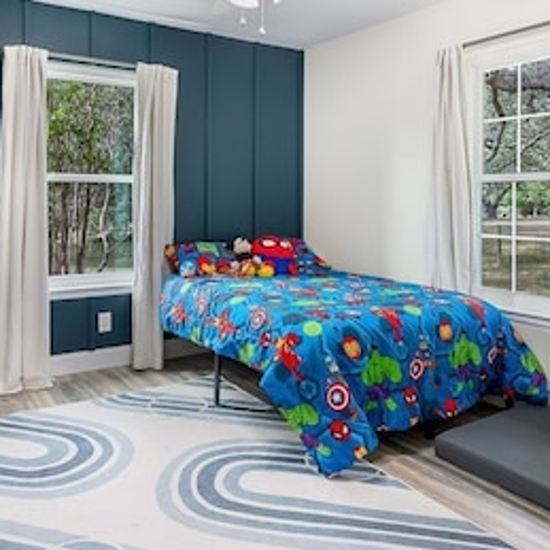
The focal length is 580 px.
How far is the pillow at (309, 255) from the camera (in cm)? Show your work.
Edge pixels: (290, 238), (327, 274)
Actual size ≈ 40.3 cm
Size in pixels = √((327 − 290)² + (274 − 238)²) = 52 px
Depth = focal length × actual size / size in pixels = 580 × 40.3 / 52 = 449.5 cm
